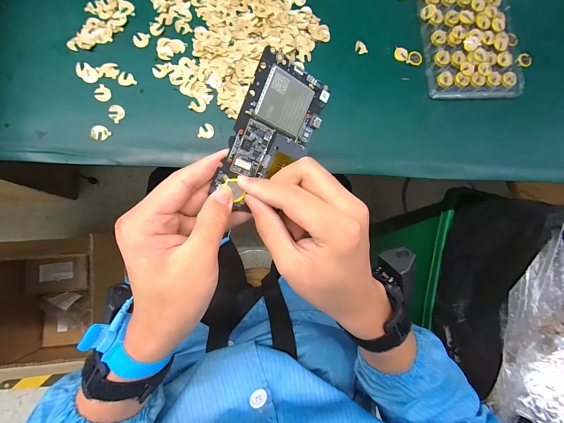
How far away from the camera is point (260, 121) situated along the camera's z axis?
20.3cm

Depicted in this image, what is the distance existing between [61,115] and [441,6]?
0.519 meters

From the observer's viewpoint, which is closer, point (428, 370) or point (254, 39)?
point (428, 370)

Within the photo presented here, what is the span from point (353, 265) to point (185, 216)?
0.135 meters

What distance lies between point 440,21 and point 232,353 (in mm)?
530

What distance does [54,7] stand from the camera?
1.016 feet

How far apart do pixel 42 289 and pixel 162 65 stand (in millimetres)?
874

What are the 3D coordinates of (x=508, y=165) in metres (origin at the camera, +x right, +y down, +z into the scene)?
(0.329, -0.066, 0.369)

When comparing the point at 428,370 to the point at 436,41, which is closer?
the point at 428,370

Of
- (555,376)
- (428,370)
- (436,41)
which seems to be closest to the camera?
(428,370)

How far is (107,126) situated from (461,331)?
0.575m

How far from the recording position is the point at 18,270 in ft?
2.477

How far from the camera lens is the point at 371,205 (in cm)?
100.9

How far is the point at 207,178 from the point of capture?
200 mm

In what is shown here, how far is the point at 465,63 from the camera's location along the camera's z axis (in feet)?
1.156

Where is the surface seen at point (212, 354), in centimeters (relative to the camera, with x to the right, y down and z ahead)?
(-8.9, 18.3, 32.5)

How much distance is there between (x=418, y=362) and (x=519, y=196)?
0.731 metres

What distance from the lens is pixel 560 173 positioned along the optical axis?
0.364 m

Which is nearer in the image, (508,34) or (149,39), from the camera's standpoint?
(149,39)

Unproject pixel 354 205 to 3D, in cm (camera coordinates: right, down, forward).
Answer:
(5.3, -0.4, 18.7)

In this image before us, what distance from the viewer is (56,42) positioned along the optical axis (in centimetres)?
30.6

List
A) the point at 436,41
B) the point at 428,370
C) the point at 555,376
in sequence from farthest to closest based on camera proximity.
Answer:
the point at 555,376, the point at 436,41, the point at 428,370

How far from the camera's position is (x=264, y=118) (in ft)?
0.661
